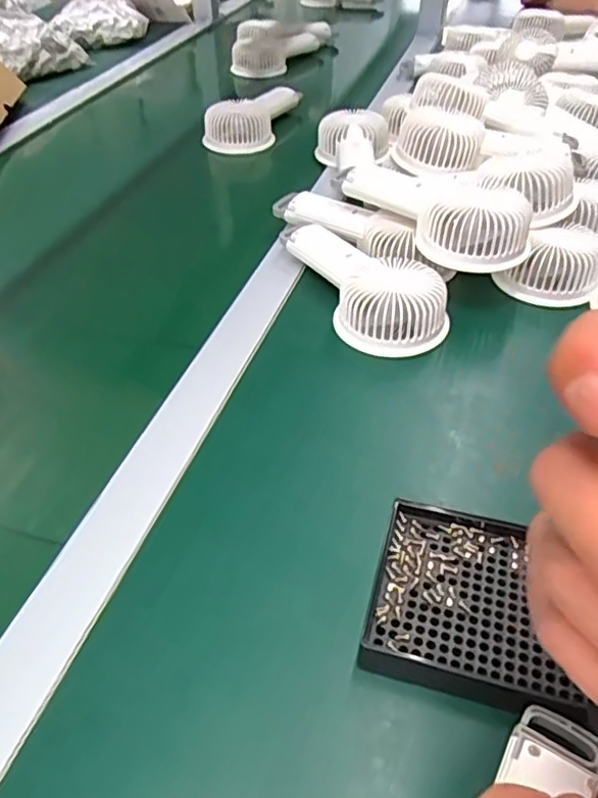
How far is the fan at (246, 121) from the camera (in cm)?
79.5
